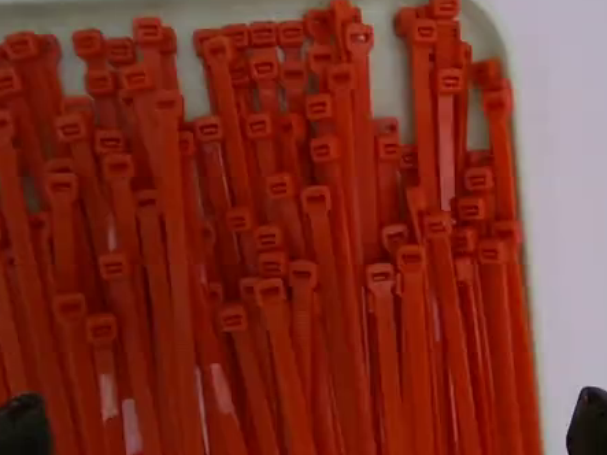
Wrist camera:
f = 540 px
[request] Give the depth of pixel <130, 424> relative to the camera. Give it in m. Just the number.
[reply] 0.175
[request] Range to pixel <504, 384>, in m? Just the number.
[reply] 0.188
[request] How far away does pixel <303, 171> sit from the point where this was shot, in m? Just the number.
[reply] 0.181
